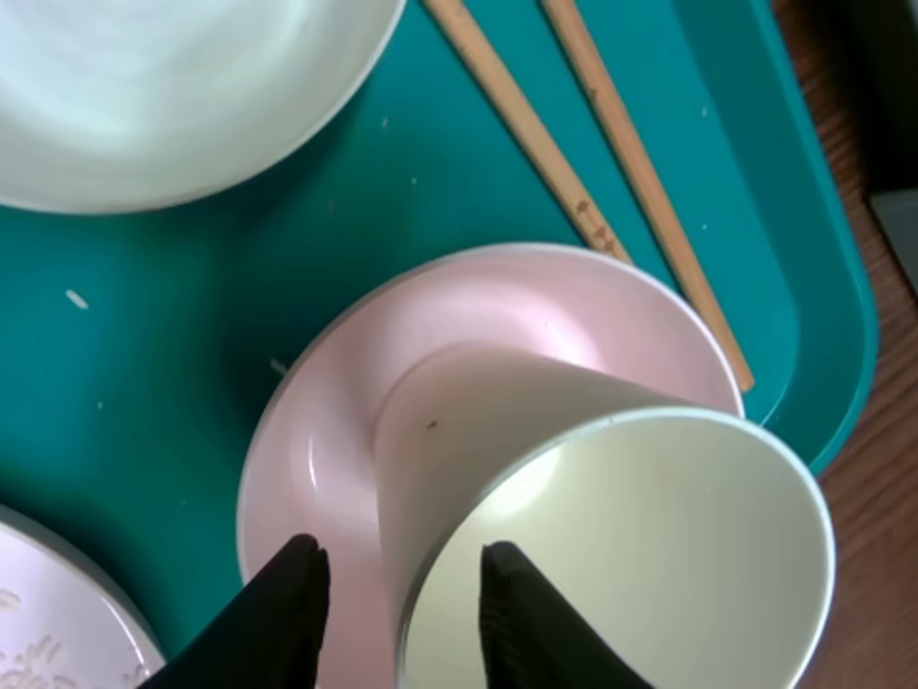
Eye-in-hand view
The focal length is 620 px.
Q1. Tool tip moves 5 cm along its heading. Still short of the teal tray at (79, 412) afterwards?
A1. Yes

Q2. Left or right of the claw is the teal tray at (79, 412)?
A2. left

